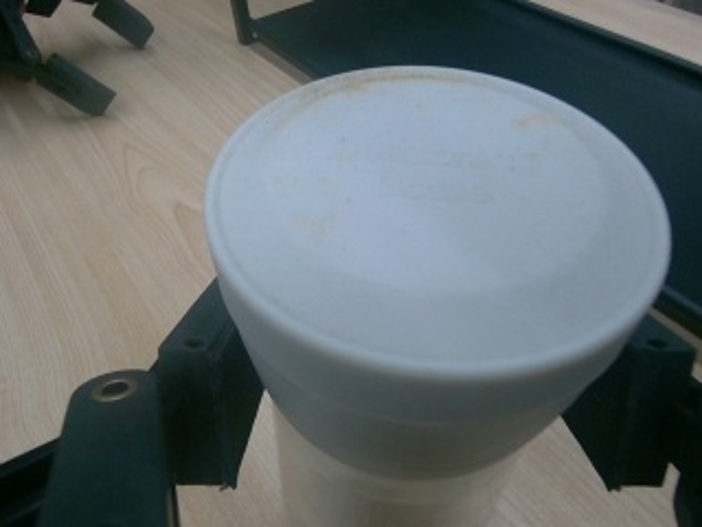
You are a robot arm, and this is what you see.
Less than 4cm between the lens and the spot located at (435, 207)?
No.
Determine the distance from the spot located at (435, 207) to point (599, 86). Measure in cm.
32.2cm.
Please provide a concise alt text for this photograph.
A dark gripper holds a round white object above a pale wood-grain surface.
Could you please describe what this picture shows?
The picture shows a close view of a round white object with faint brownish stains between two dark gripper jaws, with a pale wood-grain surface and a dark flat object behind it.
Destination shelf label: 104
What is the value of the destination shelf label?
The destination shelf label is 104.
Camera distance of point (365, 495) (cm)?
7.6cm.
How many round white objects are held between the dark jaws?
One at the top of the grip.
